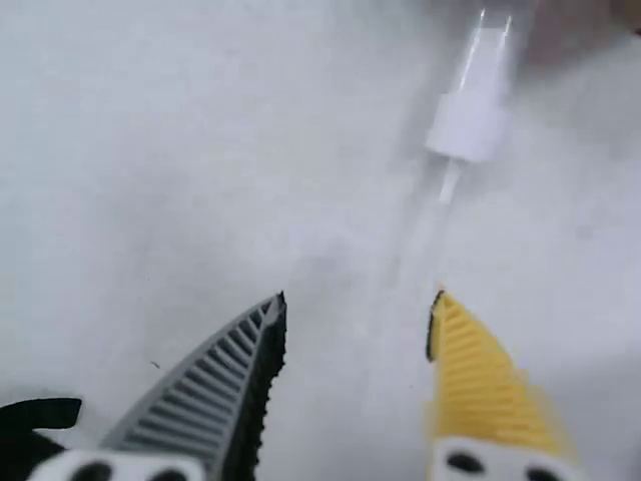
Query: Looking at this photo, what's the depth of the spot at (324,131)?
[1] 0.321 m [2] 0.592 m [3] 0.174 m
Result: 3
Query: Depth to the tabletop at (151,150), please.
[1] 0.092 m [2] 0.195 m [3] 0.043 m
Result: 2
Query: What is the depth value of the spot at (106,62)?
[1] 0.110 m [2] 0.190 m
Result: 2
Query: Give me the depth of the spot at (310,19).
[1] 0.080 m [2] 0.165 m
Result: 2
